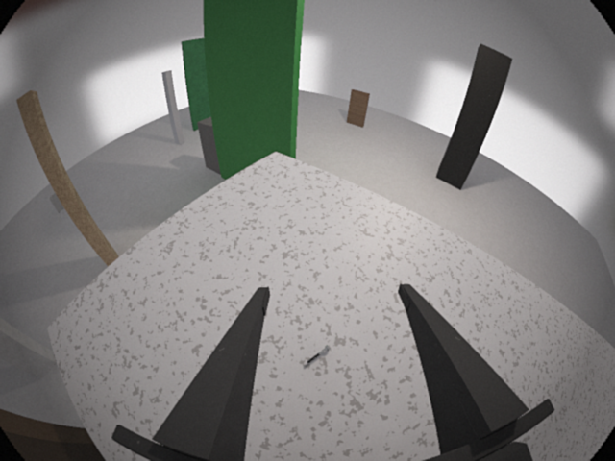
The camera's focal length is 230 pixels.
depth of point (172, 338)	176 millimetres
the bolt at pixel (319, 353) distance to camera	179 millimetres
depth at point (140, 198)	1695 millimetres
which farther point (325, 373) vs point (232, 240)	point (232, 240)
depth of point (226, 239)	267 millimetres
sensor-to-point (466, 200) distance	1997 millimetres
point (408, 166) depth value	2325 millimetres
